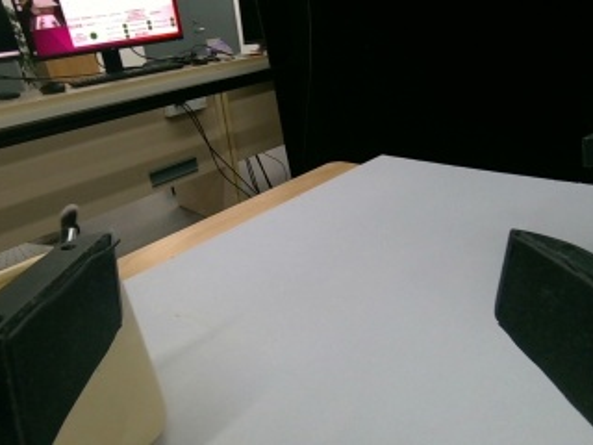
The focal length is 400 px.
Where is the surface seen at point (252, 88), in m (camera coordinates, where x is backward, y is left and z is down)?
(-1.750, 0.194, -0.589)

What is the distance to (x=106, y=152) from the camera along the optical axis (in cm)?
136.2

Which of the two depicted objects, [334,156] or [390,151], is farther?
[334,156]

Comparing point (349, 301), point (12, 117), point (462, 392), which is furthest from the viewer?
point (12, 117)

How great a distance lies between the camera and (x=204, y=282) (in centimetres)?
38.9

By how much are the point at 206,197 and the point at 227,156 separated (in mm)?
325

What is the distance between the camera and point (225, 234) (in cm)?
47.8

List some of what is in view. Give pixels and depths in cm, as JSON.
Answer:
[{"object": "cup", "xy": [125, 408], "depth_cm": 20.8}]

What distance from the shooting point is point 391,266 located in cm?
38.2

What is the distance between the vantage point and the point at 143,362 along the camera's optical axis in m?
0.212

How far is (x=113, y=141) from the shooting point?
137.1cm

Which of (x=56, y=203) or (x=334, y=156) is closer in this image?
(x=56, y=203)

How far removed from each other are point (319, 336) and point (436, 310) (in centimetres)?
9.4

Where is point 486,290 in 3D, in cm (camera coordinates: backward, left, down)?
(-33.7, -15.2, 5.5)

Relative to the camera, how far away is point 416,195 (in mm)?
518

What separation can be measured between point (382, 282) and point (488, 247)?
0.113 metres

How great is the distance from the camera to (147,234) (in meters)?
1.974

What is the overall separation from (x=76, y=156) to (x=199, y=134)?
1.586 feet
